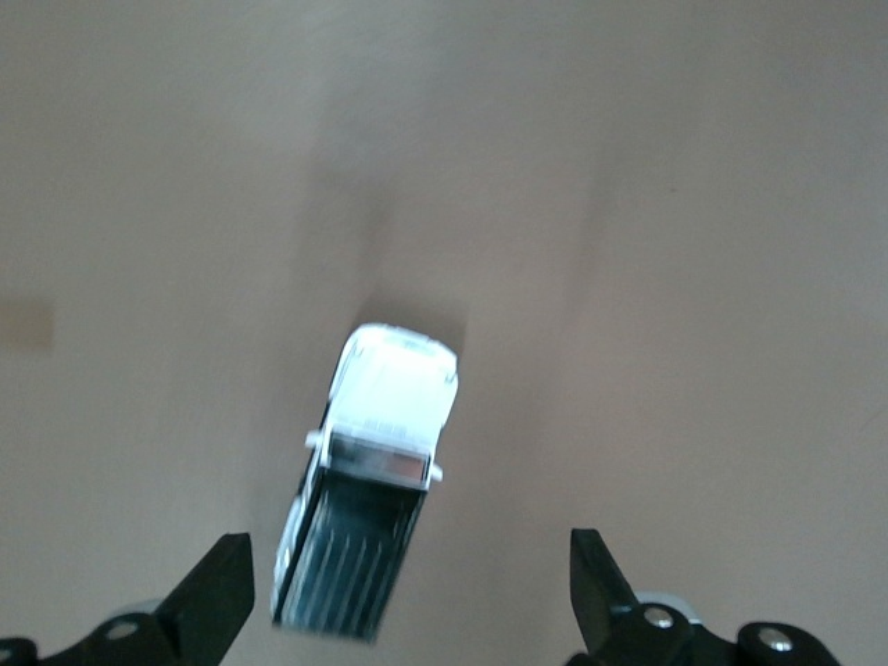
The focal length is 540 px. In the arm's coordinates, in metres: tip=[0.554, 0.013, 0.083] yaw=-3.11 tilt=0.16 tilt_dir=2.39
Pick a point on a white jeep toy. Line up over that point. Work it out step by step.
White jeep toy: at (373, 479)
Spot straight below the gripper: (407, 469)
Gap right in the picture: about -0.013 m
Gap up in the picture: about -0.001 m
Picture right, in the arm's axes = (cos(yaw), sin(yaw)) = (cos(-3.11), sin(-3.11)) = (-1.000, -0.032)
Picture up, in the arm's axes = (-sin(yaw), cos(yaw)) = (0.032, -1.000)
Move = gap right * picture right + gap up * picture up = -0.013 * (-1.000, -0.032) + (-0.001) * (0.032, -1.000) = (0.013, 0.001) m
New position = tip + move = (0.554, 0.013) + (0.013, 0.001) = (0.567, 0.014) m
Distance to move = sqrt(0.013^2 + 0.001^2) = 0.013 m
Lined up to begin with (within 0.02 m)? 0.013 < 0.02, so yes
